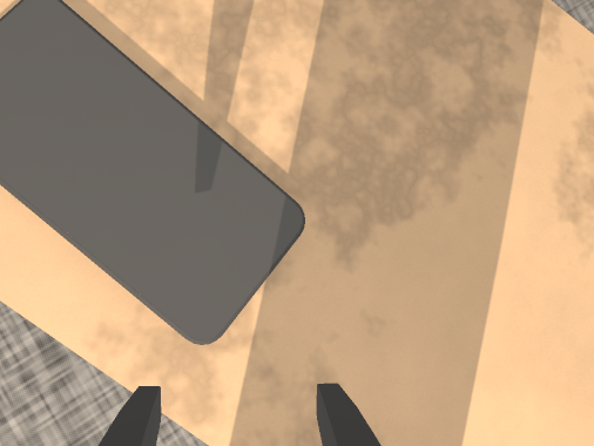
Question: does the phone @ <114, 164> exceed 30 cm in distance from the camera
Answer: No

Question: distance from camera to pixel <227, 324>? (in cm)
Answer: About 24.1 cm.

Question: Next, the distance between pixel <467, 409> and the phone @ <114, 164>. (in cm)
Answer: It's about 18.8 cm.

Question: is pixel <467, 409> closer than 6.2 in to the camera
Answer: No

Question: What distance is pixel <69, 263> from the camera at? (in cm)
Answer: I'd say 23.4 cm.

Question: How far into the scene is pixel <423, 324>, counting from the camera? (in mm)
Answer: The camera is 275 mm from pixel <423, 324>.

